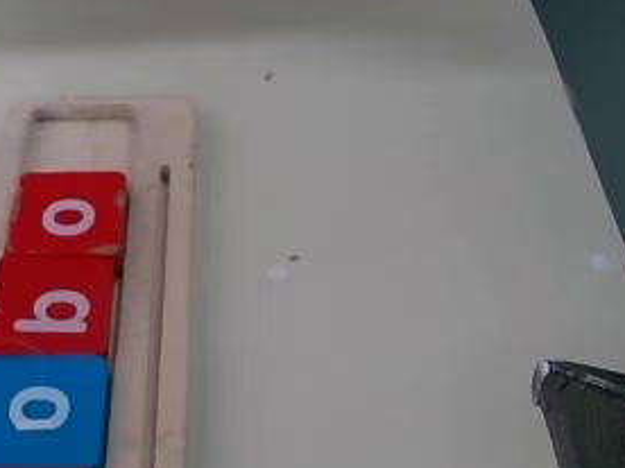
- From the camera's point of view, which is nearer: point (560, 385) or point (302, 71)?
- Point (560, 385)
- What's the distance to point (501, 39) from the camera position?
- 31.5 centimetres
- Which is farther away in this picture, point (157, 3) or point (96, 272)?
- Point (157, 3)
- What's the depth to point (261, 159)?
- 26.9 centimetres
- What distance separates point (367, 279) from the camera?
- 24.3 centimetres
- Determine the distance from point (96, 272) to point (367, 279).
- 7.1 centimetres
